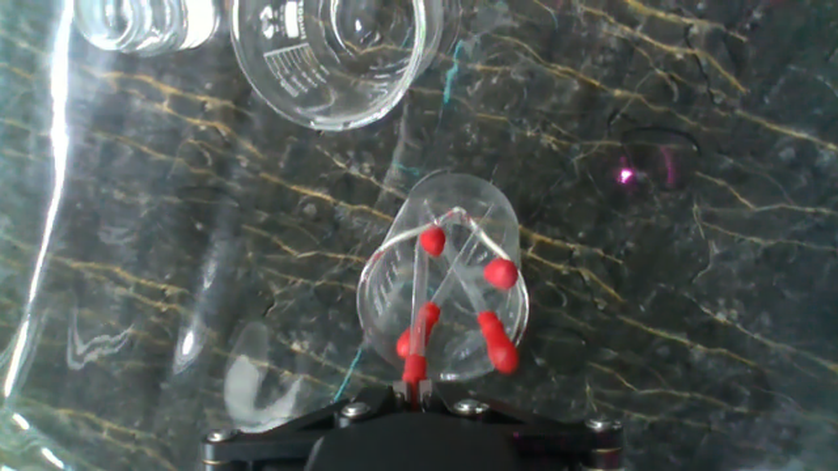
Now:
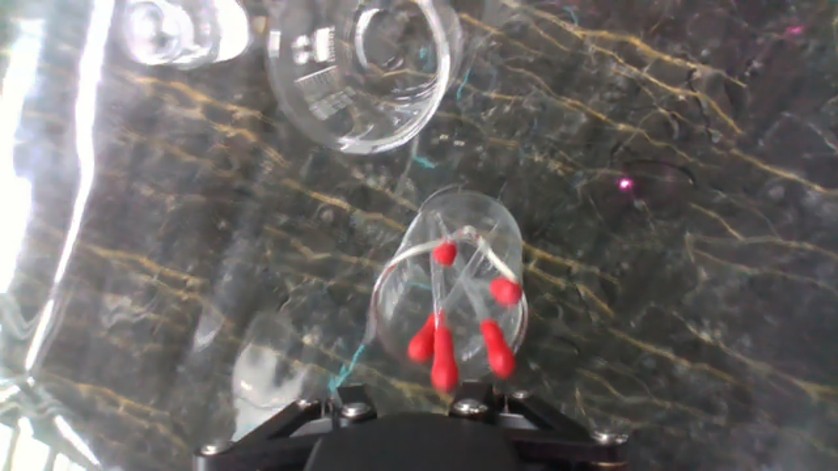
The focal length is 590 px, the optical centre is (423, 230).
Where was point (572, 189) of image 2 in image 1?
[569, 164]
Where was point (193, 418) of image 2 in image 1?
[180, 438]
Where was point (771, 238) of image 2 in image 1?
[785, 205]
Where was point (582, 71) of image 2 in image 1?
[571, 34]
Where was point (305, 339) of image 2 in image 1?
[294, 346]
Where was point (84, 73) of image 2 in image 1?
[46, 73]
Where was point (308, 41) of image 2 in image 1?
[274, 13]
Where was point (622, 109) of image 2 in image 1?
[617, 73]
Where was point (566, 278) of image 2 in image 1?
[568, 262]
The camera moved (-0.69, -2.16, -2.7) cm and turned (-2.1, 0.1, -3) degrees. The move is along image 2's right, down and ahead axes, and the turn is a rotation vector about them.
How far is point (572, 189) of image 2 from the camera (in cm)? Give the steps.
Match in image 1: (569, 164)
Lens distortion: small
With the camera's turn undone = (569, 164) rotated by (2.1, -0.1, 3) degrees = (572, 150)
Disparity in y = 150 - 189 = -39 px
Pixels from centre = 150 - 230 = -80 px
Depth = (focal length * move down - pixels from centre * move ahead) / disparity = (590 * (-2.16) - (-80) * (-2.7)) / (-39) = (-1274.4 - 216) / (-39) = -1490.4 / (-39) = 38.2 cm
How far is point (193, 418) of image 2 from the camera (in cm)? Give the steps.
Match in image 1: (180, 438)
Lens distortion: small
With the camera's turn undone = (180, 438) rotated by (2.1, -0.1, 3) degrees = (172, 401)
Disparity in x = 172 - 193 = -21 px
Pixels from centre = 172 - 423 = -251 px
Depth = (focal length * move right - pixels from centre * move ahead) / disparity = (590 * (-0.69) - (-251) * (-2.7)) / (-21) = (-407.1 - 677.7) / (-21) = -1084.8 / (-21) = 51.7 cm
